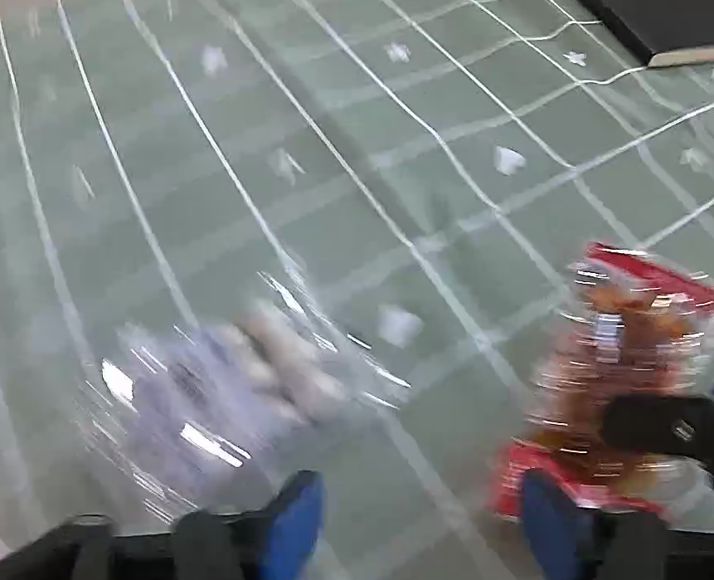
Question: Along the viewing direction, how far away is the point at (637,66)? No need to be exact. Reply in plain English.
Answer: The point at (637,66) sits 33 cm from the camera.

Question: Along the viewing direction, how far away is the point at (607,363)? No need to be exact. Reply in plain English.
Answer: The point at (607,363) sits 18 cm from the camera.

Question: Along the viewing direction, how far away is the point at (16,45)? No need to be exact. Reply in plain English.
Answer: The point at (16,45) sits 36 cm from the camera.

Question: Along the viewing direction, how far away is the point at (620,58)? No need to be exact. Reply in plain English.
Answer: The point at (620,58) sits 33 cm from the camera.

